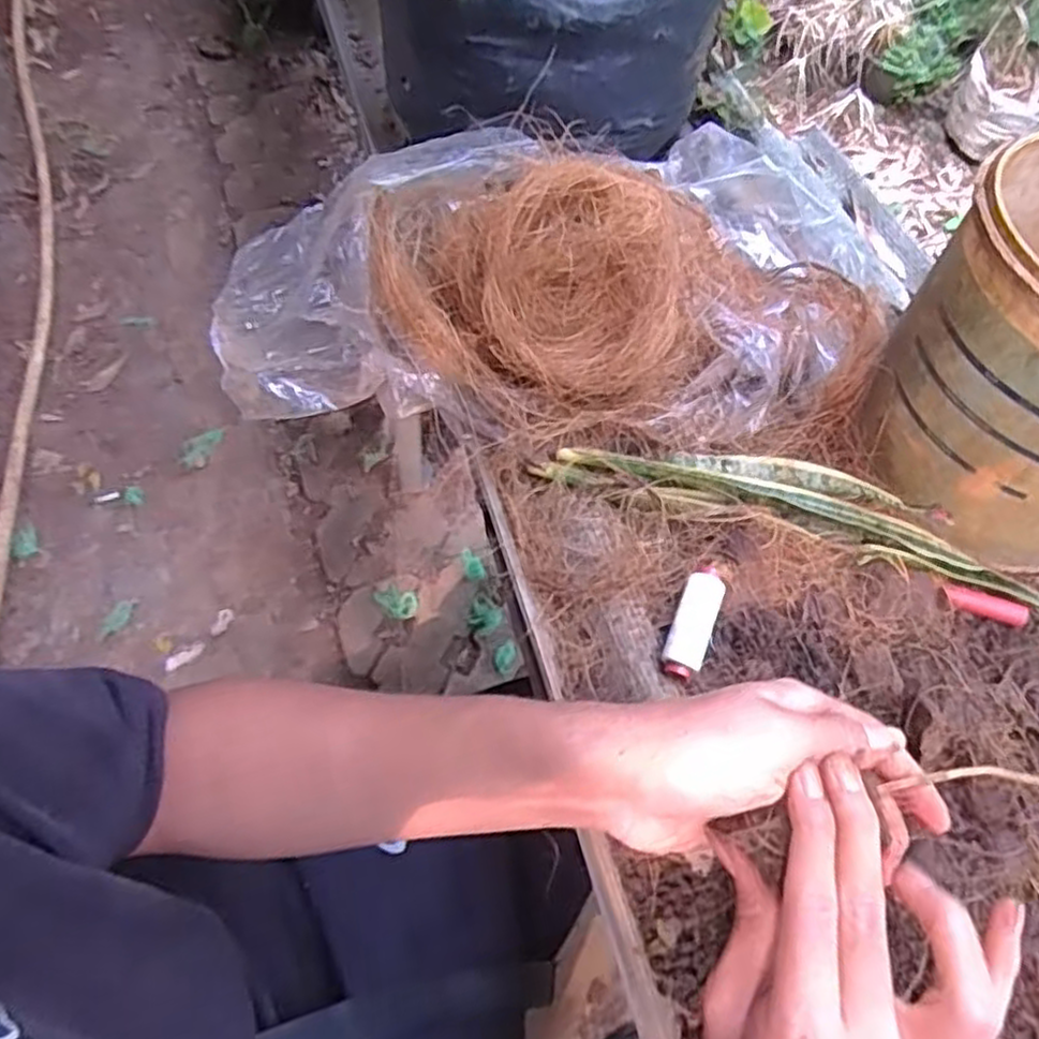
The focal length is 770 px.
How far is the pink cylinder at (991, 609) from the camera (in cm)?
44.7
